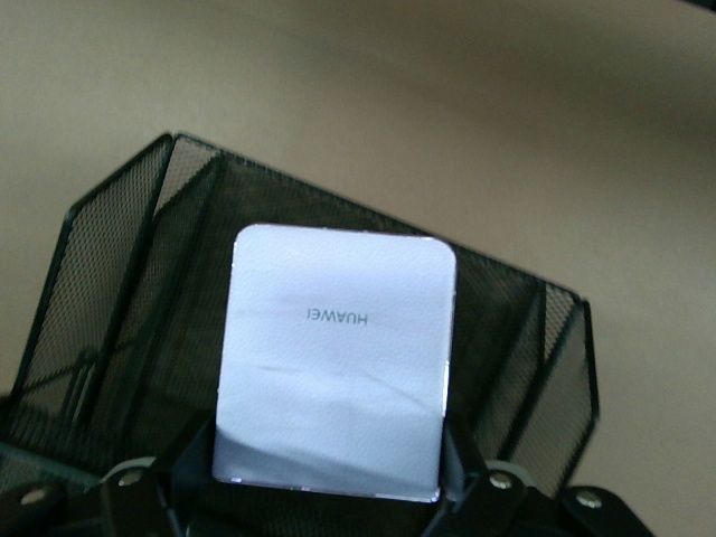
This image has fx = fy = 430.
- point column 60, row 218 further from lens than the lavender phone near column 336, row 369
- Yes.
